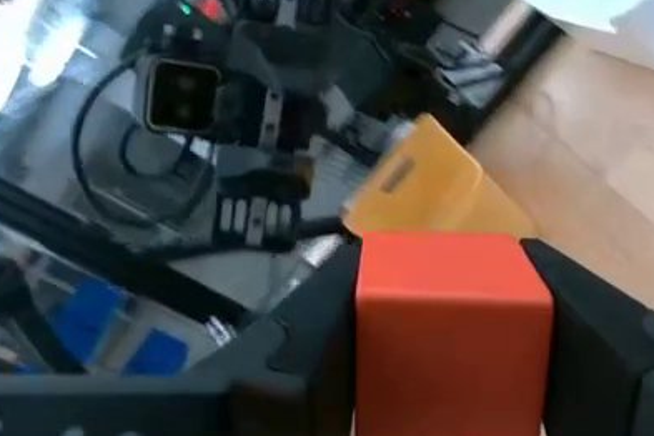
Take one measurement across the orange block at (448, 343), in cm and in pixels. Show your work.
Real span ≈ 3.0 cm
Endpoints: (354, 339), (550, 348)
Span in the image = sqrt((550 - 354)^2 + (348 - 339)^2) = 196 px
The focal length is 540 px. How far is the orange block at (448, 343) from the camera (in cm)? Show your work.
Distance from the camera = focal length * real span / span in the image = 540 * 3.0 / 196 = 8.3 cm
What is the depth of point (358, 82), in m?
0.56
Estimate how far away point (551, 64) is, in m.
0.55
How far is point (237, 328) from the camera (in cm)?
65.5
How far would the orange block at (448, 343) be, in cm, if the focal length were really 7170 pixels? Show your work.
Distance from the camera = focal length * real span / span in the image = 7170 * 3.0 / 196 = 109.7 cm
